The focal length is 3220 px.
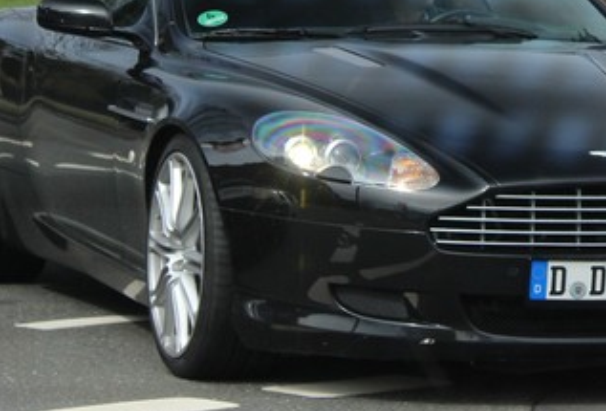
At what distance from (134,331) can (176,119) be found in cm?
147

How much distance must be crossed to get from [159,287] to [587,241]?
1.52m

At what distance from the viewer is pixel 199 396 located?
8571mm

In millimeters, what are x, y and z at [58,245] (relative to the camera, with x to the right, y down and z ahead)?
(-806, 132, 10660)

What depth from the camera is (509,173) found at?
26.3 feet

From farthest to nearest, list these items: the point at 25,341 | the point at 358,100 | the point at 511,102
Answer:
the point at 25,341, the point at 358,100, the point at 511,102

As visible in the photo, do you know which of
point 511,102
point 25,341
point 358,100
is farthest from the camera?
point 25,341

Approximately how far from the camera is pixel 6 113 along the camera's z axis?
1133 cm

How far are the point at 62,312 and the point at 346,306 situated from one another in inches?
109

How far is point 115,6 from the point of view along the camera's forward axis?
1071cm

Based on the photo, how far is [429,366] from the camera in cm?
936

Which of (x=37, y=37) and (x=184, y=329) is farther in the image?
(x=37, y=37)

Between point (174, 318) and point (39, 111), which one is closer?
point (174, 318)

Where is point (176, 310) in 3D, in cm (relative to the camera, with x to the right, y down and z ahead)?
(-35, 29, 901)

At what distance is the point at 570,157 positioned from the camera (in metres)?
8.70

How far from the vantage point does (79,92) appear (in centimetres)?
1033

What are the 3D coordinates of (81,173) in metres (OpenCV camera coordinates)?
(-0.70, -0.10, 10.27)

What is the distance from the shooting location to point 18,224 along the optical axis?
36.9 feet

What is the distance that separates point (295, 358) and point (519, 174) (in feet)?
5.63

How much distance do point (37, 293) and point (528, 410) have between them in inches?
143

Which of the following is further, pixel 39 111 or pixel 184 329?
pixel 39 111

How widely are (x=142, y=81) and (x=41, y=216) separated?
4.41ft

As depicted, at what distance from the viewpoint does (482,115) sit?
7491mm
